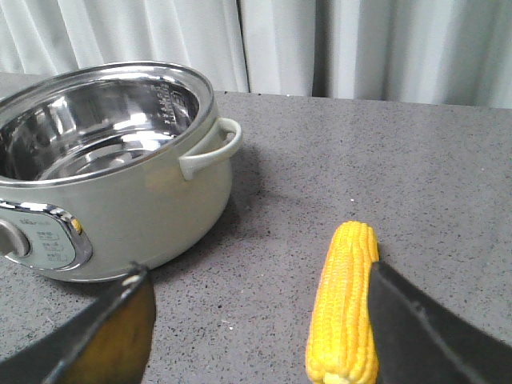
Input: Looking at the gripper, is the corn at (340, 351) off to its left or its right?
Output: right
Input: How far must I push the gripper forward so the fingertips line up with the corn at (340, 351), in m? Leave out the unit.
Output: 0.106
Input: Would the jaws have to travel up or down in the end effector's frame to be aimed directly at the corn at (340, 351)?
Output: down
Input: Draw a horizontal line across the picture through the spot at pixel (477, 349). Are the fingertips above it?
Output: yes
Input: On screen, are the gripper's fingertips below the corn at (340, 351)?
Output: no
